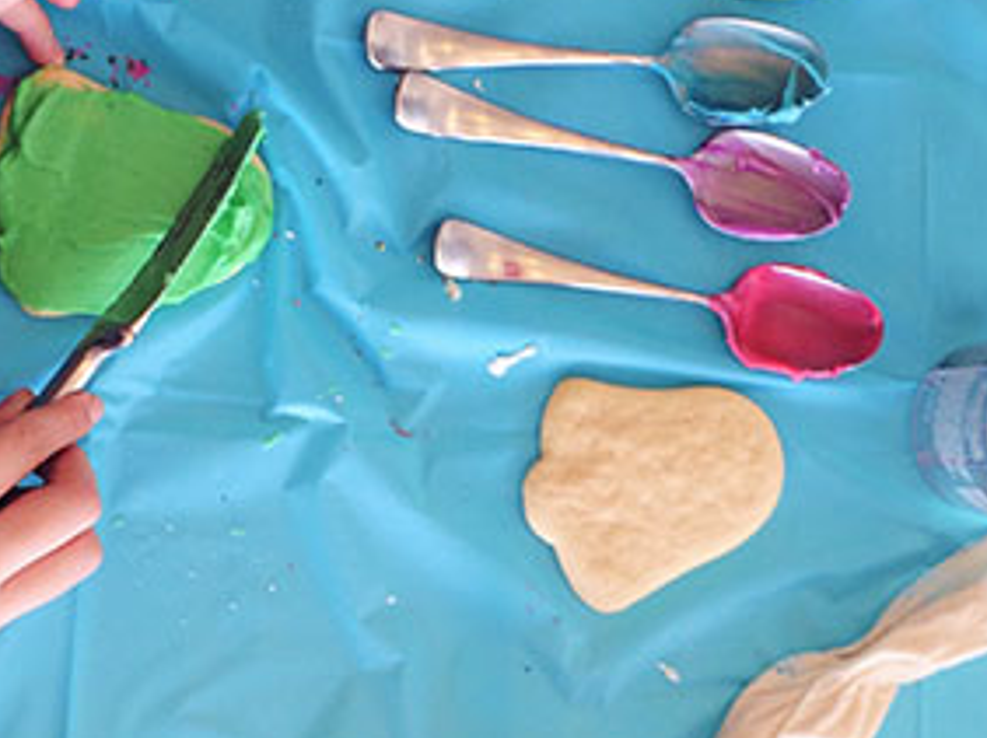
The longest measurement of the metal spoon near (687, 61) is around six inches.
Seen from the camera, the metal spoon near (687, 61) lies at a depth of thirty inches.
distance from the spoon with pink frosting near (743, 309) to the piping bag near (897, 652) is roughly five inches
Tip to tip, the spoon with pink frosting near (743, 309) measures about six inches.
